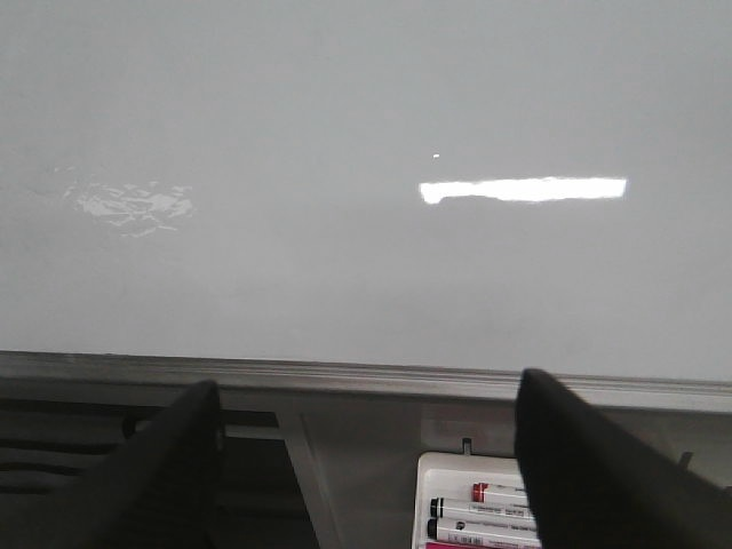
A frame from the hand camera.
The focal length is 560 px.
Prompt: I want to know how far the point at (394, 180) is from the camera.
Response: 33.9 cm.

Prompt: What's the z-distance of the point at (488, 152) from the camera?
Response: 32.6 cm.

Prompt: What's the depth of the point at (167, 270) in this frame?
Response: 37.5 cm.

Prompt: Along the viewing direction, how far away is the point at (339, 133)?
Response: 34.1 cm.

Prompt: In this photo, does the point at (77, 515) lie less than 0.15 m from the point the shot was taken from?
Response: Yes.

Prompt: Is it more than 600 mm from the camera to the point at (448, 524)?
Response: No.

